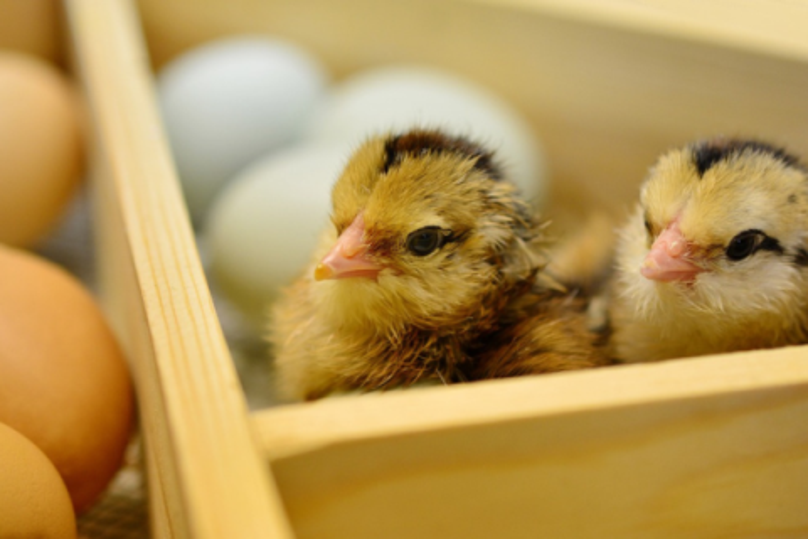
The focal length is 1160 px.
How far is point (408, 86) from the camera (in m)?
0.286
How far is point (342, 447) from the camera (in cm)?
14.6
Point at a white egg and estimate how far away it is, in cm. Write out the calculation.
Location: (433, 110)
Edges: (332, 91), (542, 149)
Apparent size = √((542 − 332)² + (149 − 91)²) = 218 px
Actual size ≈ 5.3 cm
Distance from the camera = focal length × actual size / apparent size = 1160 × 5.3 / 218 = 28.2 cm
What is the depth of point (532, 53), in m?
0.308
